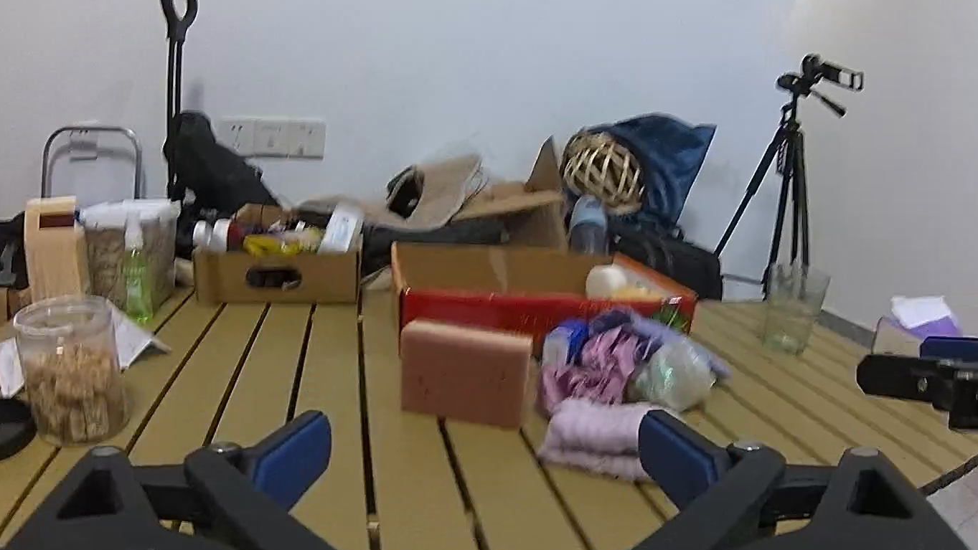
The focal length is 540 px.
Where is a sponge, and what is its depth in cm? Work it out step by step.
Position in the image: (470, 374)
Endpoints: (401, 363), (534, 384)
Span in pixels = √((534 - 401)² + (384 - 363)²) = 135 px
True span ≈ 10.4 cm
Distance from the camera = focal length · true span / span in pixels = 540 · 10.4 / 135 = 41.6 cm
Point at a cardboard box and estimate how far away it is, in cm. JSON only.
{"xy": [506, 303], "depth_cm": 52.3}
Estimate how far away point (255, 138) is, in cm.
113.7
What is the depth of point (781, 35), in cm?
138.8
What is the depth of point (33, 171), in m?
0.982
